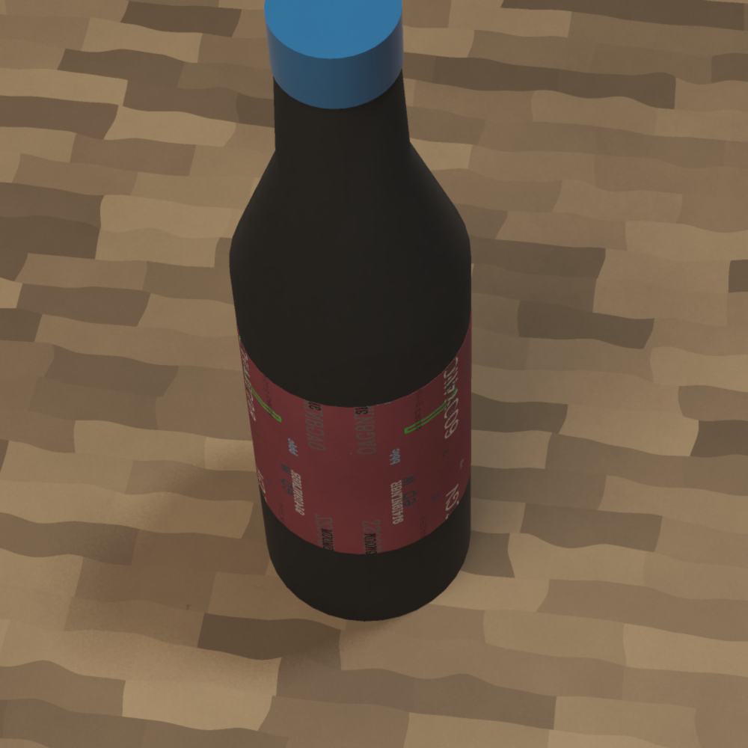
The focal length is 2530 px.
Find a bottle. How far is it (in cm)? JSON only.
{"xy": [354, 325], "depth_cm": 60.4}
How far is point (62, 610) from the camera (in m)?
0.731
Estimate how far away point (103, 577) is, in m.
0.736
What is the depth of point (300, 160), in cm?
57.4
